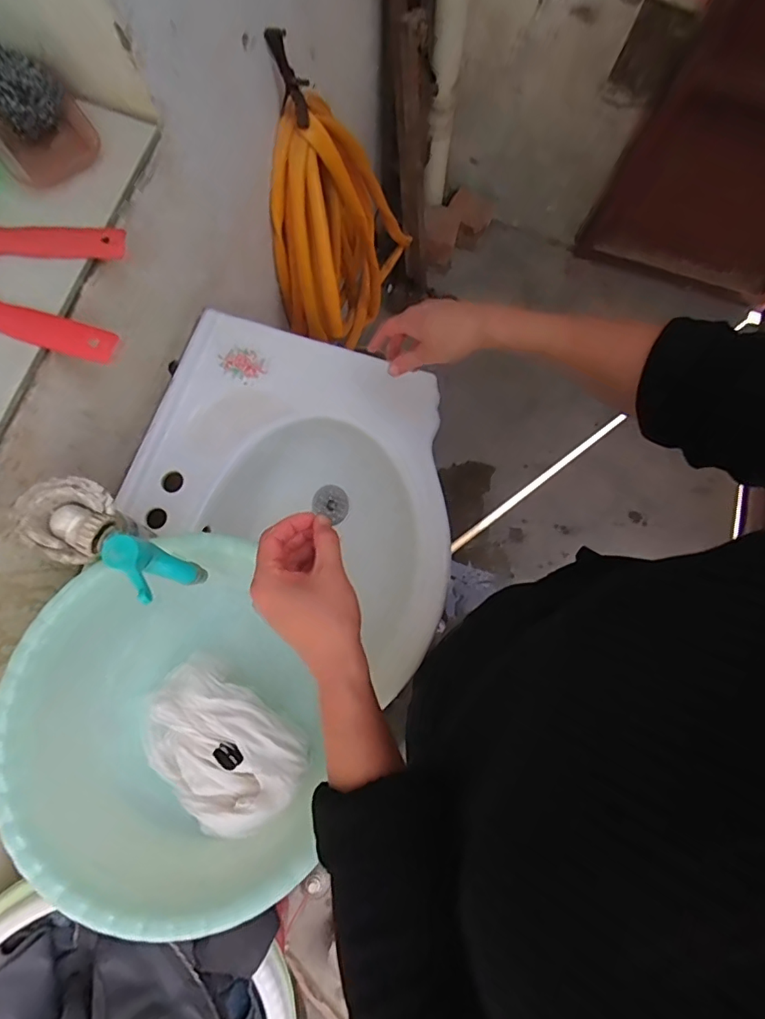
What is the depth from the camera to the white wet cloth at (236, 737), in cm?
53.8
